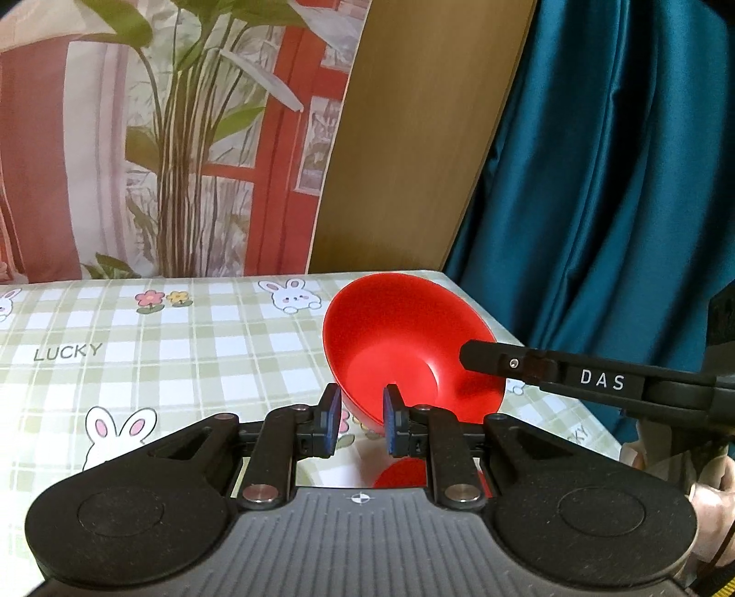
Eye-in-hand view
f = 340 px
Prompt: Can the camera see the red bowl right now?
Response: yep

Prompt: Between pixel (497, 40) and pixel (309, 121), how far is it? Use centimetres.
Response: Roughly 36.4 cm in a straight line.

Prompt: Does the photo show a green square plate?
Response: nope

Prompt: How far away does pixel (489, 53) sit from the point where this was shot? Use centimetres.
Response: Pixel (489, 53) sits about 42.4 cm away.

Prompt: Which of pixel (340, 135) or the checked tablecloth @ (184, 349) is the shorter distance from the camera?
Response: The checked tablecloth @ (184, 349) is nearer the lens.

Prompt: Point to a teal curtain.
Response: (620, 184)

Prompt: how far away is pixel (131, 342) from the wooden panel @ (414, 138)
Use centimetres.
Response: That's roughly 48.0 cm.

